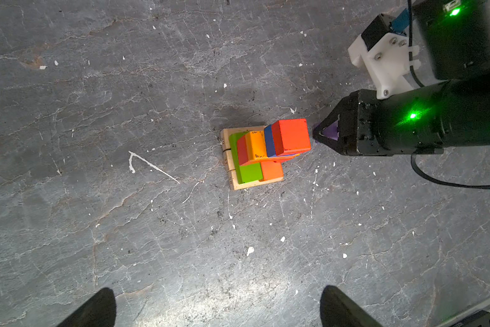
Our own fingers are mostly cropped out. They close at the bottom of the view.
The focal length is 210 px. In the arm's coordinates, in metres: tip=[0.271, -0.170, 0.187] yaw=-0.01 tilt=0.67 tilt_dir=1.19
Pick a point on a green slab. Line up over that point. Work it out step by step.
Green slab: at (247, 171)
Where the gripper would land: (177, 246)
Gap right in the image ~ 0.080 m
Gap up in the image ~ 0.085 m
Image right, in the arm's axes = (cos(yaw), sin(yaw)) = (cos(-0.01), sin(-0.01)) = (1.000, -0.010)
Image up, in the arm's axes = (-sin(yaw), cos(yaw)) = (0.010, 1.000)
Move = gap right * image right + gap up * image up = 0.080 * (1.000, -0.010) + 0.085 * (0.010, 1.000) = (0.081, 0.084) m
New position = tip + move = (0.271, -0.170) + (0.081, 0.084) = (0.352, -0.086) m
Distance to move = sqrt(0.081**2 + 0.084**2) = 0.117 m
Lined up before the move (within 0.02 m)? 0.117 >= 0.02, so no
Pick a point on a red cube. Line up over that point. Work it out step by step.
Red cube: at (292, 136)
Where the gripper would land: (177, 246)
Gap right in the image ~ 0.095 m
Gap up in the image ~ 0.104 m
Image right, in the arm's axes = (cos(yaw), sin(yaw)) = (cos(-0.01), sin(-0.01)) = (1.000, -0.010)
Image up, in the arm's axes = (-sin(yaw), cos(yaw)) = (0.010, 1.000)
Move = gap right * image right + gap up * image up = 0.095 * (1.000, -0.010) + 0.104 * (0.010, 1.000) = (0.096, 0.103) m
New position = tip + move = (0.271, -0.170) + (0.096, 0.103) = (0.367, -0.067) m
Distance to move = sqrt(0.096**2 + 0.103**2) = 0.141 m
Lined up before the move (within 0.02 m)? 0.141 >= 0.02, so no
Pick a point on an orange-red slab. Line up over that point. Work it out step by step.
Orange-red slab: at (272, 171)
Where the gripper would land: (177, 246)
Gap right in the image ~ 0.116 m
Gap up in the image ~ 0.087 m
Image right, in the arm's axes = (cos(yaw), sin(yaw)) = (cos(-0.01), sin(-0.01)) = (1.000, -0.010)
Image up, in the arm's axes = (-sin(yaw), cos(yaw)) = (0.010, 1.000)
Move = gap right * image right + gap up * image up = 0.116 * (1.000, -0.010) + 0.087 * (0.010, 1.000) = (0.117, 0.086) m
New position = tip + move = (0.271, -0.170) + (0.117, 0.086) = (0.388, -0.084) m
Distance to move = sqrt(0.117**2 + 0.086**2) = 0.145 m
Lined up before the move (within 0.02 m)? 0.145 >= 0.02, so no
